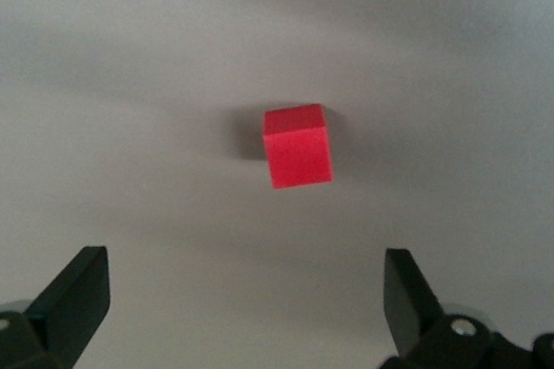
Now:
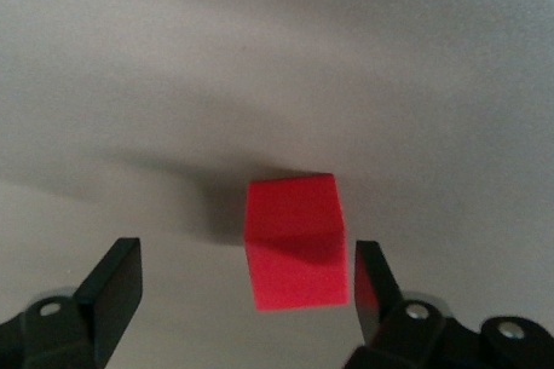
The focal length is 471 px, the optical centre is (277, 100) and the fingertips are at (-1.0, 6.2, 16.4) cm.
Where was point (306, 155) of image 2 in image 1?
[304, 93]
